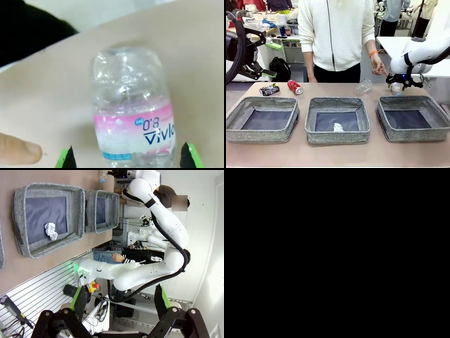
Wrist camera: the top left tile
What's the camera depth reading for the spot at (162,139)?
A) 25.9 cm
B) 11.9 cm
B) 11.9 cm
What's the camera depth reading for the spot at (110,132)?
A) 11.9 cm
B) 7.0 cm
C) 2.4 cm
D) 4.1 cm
A) 11.9 cm
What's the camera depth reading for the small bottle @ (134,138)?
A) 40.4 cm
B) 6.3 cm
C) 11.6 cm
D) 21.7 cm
C) 11.6 cm
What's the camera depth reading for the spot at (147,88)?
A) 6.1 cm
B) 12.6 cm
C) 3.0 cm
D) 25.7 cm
B) 12.6 cm
